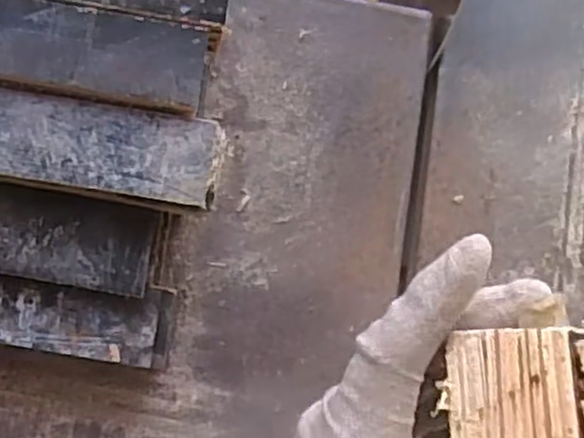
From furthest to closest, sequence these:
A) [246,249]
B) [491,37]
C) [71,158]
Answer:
[491,37] → [246,249] → [71,158]

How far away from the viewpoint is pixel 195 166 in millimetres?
511

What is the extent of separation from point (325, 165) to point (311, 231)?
0.059 m

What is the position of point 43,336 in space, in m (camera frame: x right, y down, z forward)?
(-0.192, 0.090, 0.521)

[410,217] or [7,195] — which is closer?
[7,195]

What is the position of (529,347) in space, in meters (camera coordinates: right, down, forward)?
(0.074, 0.041, 0.246)

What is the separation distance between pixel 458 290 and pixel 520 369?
32 mm

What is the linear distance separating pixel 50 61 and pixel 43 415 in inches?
11.42

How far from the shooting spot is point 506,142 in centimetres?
67.5

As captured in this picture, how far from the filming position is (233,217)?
2.007 ft

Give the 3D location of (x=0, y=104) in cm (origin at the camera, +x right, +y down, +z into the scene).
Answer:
(-21.3, -8.4, 48.5)

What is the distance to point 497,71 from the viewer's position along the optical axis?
2.230 ft

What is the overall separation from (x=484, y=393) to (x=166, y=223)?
1.133ft

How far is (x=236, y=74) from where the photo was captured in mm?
621

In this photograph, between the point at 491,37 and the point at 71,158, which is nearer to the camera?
the point at 71,158

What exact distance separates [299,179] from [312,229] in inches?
1.77

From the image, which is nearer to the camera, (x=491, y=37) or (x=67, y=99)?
(x=67, y=99)

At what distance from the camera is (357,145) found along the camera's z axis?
635mm

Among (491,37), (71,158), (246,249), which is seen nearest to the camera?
(71,158)

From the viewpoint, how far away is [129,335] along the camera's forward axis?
0.536 meters

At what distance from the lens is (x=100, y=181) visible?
0.496 metres

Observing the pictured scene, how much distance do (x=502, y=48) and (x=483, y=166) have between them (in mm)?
112

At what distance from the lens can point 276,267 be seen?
61.7cm
